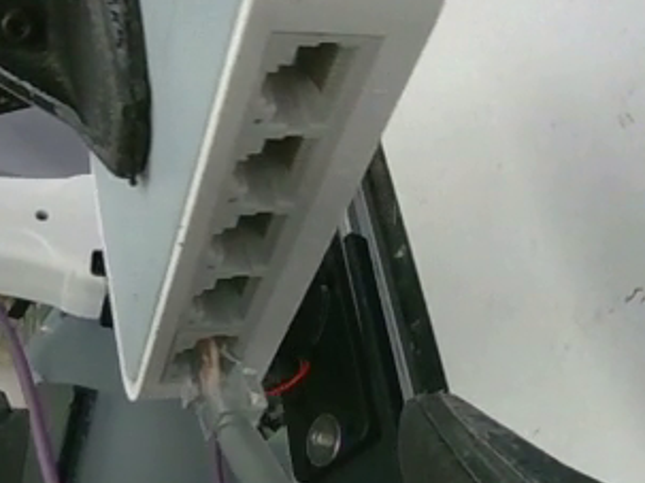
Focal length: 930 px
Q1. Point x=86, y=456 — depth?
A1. 0.794 m

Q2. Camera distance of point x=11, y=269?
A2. 0.461 m

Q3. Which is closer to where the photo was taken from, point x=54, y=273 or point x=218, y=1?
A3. point x=218, y=1

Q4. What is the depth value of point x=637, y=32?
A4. 0.442 m

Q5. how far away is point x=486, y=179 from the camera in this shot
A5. 0.495 m

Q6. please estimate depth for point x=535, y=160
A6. 0.470 m

